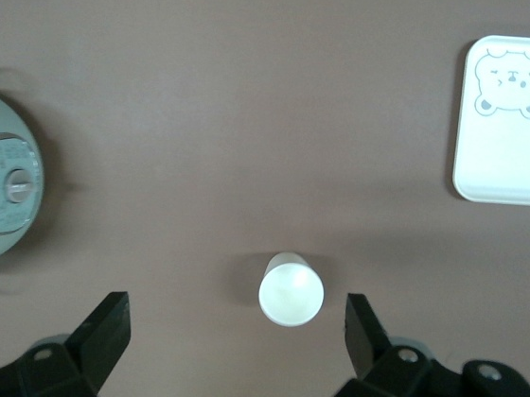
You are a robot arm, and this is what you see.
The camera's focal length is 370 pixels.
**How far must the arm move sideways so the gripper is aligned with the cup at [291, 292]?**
right by 4.7 centimeters

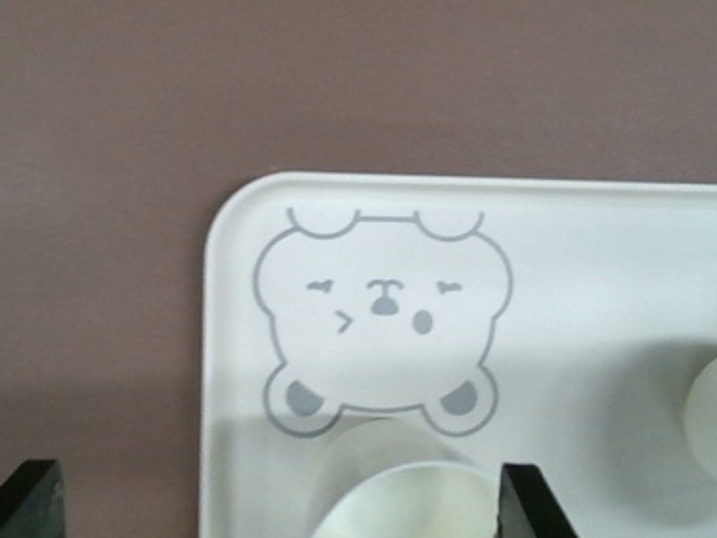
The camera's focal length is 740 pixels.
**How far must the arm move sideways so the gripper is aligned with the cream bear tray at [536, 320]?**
right by 9.5 centimeters

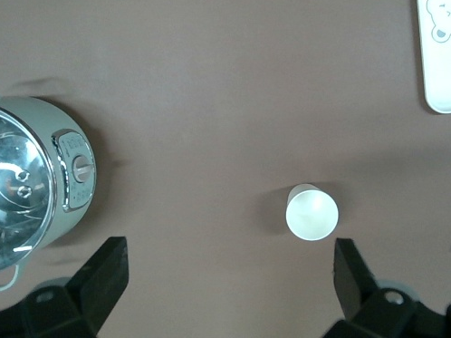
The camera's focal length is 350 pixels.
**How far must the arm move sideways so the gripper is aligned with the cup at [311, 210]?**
right by 9.5 centimeters

